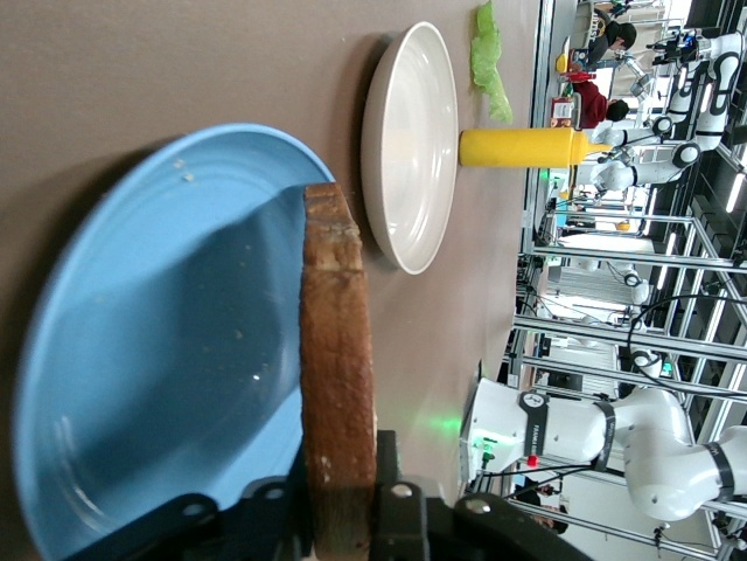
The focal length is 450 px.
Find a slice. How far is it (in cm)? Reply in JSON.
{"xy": [337, 352], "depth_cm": 11.7}
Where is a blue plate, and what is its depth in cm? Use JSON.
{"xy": [141, 352], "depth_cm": 16.4}
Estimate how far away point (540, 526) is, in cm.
10.3
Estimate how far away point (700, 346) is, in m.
1.452
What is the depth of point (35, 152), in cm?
13.4
